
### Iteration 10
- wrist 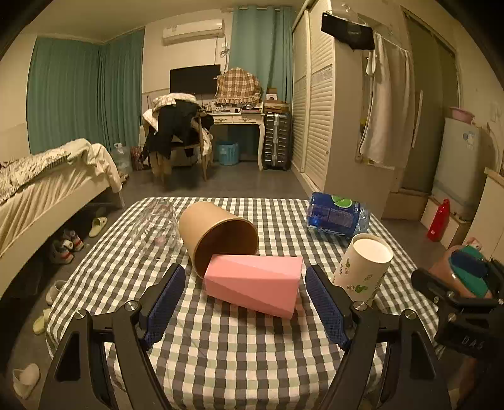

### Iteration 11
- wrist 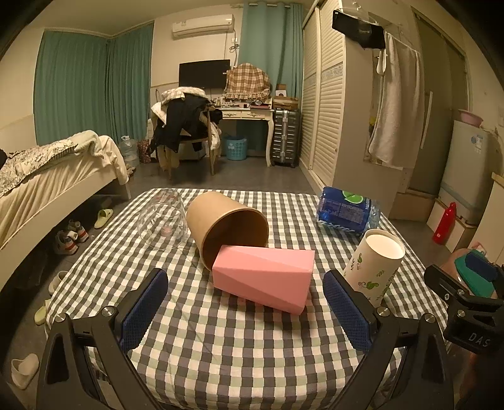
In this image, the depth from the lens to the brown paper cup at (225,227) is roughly twenty-seven centimetres.
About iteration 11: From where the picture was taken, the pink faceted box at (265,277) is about seventeen centimetres away.
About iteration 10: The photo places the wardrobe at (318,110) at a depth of one hundred forty-four centimetres.
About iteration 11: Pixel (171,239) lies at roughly twenty-nine centimetres from the camera.
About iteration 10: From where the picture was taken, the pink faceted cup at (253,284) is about eighteen centimetres away.
